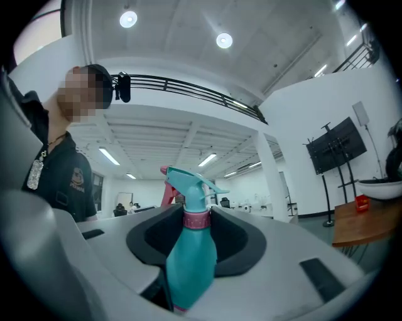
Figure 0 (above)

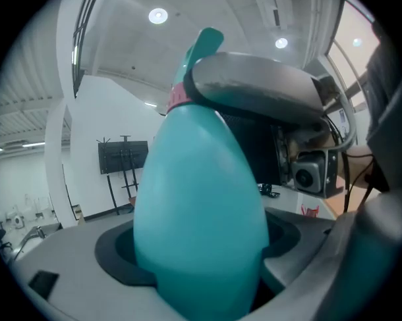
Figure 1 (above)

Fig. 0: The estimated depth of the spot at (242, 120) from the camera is 5.9 feet.
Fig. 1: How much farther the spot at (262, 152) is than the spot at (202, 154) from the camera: 0.1 feet.
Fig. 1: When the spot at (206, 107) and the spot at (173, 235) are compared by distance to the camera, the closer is the spot at (173, 235).
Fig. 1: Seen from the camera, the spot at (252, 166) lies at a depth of 0.3 feet.
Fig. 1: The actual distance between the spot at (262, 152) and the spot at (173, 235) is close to 0.3 feet.
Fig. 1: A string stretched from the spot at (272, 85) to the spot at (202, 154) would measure 0.2 feet.
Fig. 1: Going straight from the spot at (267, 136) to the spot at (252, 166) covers 0.1 feet.
